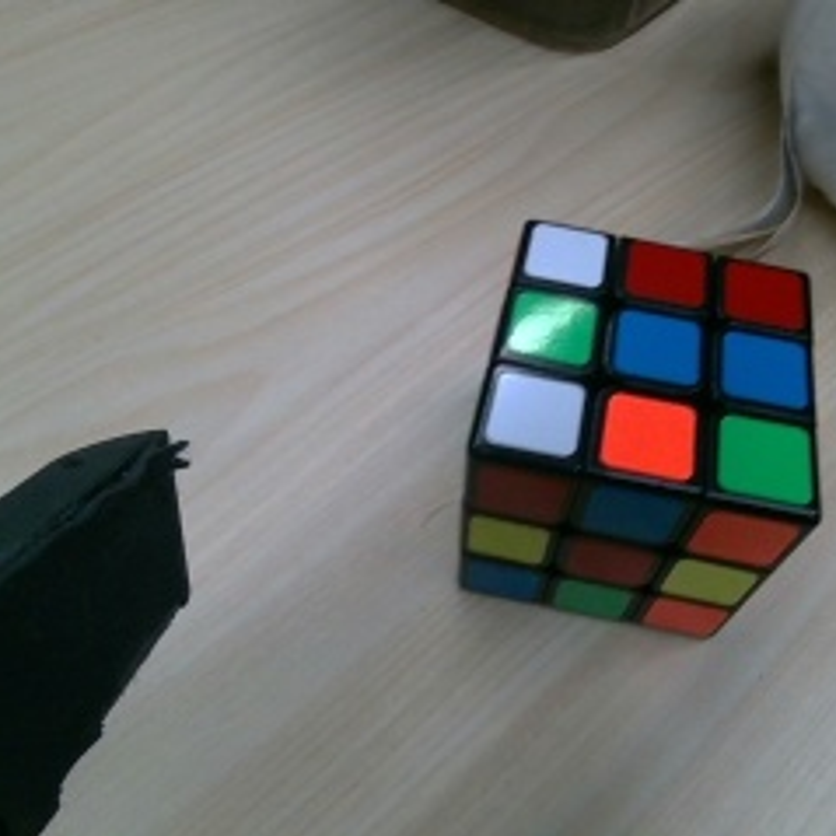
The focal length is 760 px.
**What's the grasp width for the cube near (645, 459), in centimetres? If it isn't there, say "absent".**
5.5 cm

